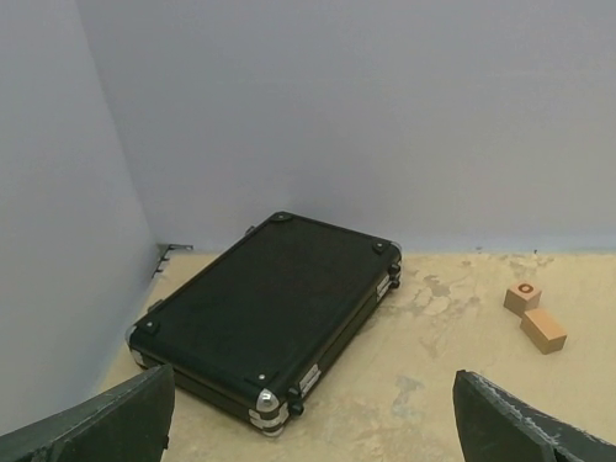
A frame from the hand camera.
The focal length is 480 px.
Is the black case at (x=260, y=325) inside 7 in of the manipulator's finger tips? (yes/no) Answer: No.
